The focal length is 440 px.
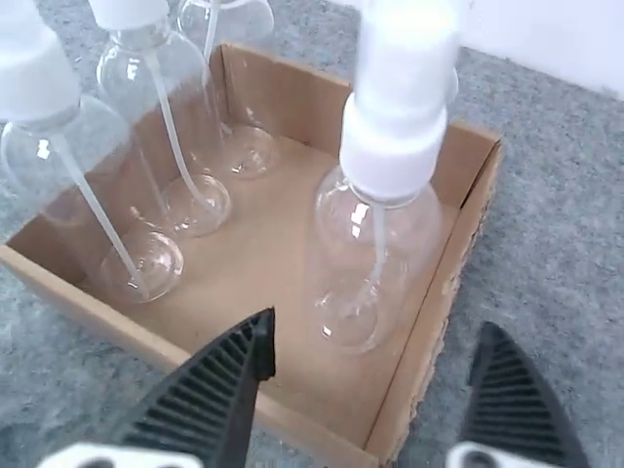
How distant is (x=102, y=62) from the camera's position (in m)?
0.163

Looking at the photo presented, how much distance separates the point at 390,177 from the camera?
105 mm

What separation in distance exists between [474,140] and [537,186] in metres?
0.082

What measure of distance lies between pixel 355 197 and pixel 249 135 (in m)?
0.172

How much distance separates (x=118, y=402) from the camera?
0.191 m

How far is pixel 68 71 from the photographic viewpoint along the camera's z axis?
12.3 centimetres

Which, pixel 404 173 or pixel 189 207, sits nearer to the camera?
pixel 404 173

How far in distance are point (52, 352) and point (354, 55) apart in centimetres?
27.7

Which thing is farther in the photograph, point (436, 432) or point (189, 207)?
point (189, 207)

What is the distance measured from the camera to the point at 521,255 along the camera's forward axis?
245mm

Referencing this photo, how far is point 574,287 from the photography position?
0.778 feet

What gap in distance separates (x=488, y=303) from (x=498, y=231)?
0.047 m

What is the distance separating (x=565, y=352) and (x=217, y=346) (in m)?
0.186

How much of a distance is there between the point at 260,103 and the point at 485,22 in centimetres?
19.3

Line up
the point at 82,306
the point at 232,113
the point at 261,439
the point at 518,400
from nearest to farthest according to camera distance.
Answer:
1. the point at 518,400
2. the point at 82,306
3. the point at 261,439
4. the point at 232,113

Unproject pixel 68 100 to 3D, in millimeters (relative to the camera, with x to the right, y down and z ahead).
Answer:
(-72, -38, 126)

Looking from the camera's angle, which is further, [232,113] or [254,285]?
[232,113]

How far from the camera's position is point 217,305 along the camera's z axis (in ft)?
0.716

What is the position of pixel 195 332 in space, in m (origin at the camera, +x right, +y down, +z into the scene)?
(-0.060, 0.047, 0.209)

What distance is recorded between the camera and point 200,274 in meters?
0.227

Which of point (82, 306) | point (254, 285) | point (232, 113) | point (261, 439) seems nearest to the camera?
point (82, 306)

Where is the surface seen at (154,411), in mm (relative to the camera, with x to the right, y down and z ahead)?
(-32, 34, 85)

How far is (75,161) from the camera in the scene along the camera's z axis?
0.467ft
